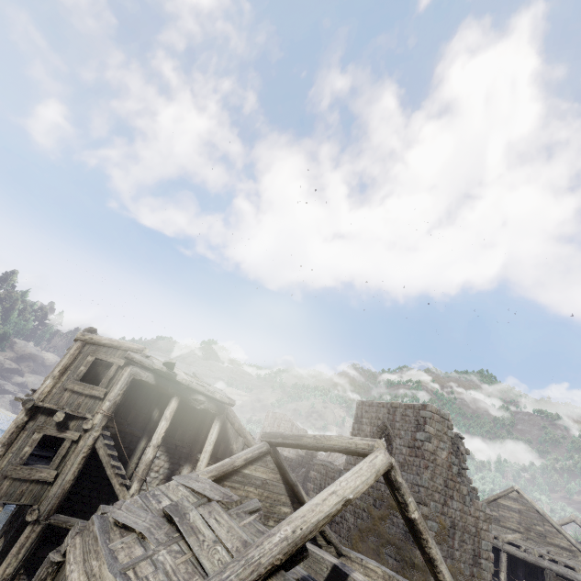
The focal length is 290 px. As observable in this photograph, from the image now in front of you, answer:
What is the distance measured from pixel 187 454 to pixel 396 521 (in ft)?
36.1

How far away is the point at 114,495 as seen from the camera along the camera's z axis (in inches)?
481

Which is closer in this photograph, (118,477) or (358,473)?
(358,473)

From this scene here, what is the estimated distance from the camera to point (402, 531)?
14.3 metres

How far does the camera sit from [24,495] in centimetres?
945

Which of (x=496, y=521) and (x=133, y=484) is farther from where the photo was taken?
(x=496, y=521)

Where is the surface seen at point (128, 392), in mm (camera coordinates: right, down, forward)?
(-7468, 4813, 13537)

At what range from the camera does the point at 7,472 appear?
9302 mm

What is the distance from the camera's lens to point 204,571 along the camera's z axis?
4.56 metres

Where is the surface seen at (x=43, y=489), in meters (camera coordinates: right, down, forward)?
(-8.25, 6.73, 9.76)

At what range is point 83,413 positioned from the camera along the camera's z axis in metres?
10.8

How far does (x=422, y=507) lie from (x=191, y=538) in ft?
44.9

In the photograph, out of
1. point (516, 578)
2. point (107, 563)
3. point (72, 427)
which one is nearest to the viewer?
point (107, 563)

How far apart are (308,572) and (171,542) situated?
5904mm

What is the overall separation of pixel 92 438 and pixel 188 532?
7629 mm

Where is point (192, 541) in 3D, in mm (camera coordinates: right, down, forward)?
(-1714, 4411, 5096)

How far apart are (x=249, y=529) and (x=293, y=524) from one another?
4.16ft

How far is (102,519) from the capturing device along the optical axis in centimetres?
640

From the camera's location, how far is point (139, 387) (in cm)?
1384

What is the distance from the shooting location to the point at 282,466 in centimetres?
1021

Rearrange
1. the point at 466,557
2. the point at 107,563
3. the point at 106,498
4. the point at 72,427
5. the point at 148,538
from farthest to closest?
the point at 466,557
the point at 106,498
the point at 72,427
the point at 148,538
the point at 107,563

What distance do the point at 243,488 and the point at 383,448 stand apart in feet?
16.2

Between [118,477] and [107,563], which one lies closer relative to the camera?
[107,563]
